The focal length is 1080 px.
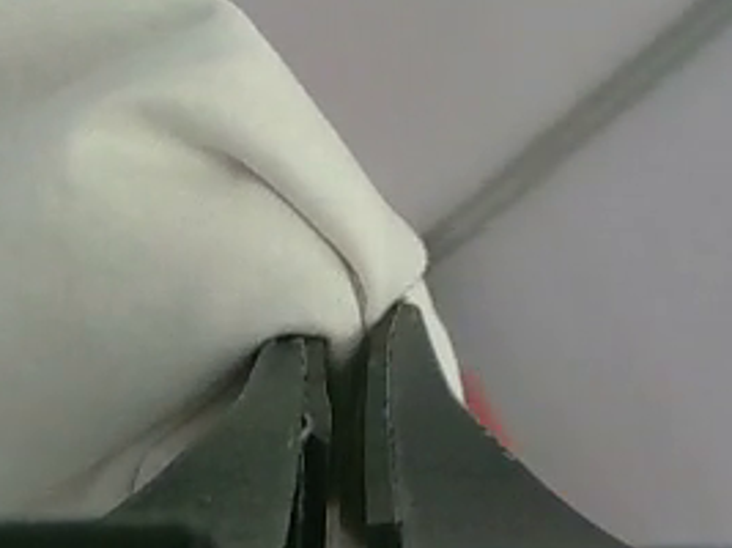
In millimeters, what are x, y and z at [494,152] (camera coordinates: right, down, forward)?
(129, -123, 1072)

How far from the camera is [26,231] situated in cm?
13.0

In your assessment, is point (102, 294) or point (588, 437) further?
point (588, 437)

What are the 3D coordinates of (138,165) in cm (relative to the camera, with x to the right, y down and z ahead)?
(-2.7, -1.3, 12.8)

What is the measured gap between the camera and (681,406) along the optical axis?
945 millimetres

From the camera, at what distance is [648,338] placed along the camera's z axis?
0.969 meters

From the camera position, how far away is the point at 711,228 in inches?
36.58

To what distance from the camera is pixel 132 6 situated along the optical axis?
0.135 m

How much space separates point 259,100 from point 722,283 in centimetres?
85.5

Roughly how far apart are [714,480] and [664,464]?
0.047 meters

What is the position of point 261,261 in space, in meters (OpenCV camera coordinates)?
(-0.012, -0.002, 0.127)

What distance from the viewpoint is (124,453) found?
0.135m

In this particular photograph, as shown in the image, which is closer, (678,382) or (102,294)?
(102,294)

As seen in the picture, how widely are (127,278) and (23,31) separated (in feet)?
0.118

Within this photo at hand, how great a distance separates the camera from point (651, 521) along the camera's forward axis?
959 mm

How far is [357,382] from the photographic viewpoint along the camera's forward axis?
11.0 centimetres

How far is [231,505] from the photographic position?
81mm

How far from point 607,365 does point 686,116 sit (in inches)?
9.36

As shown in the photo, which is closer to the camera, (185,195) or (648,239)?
(185,195)

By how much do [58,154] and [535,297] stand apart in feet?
3.108
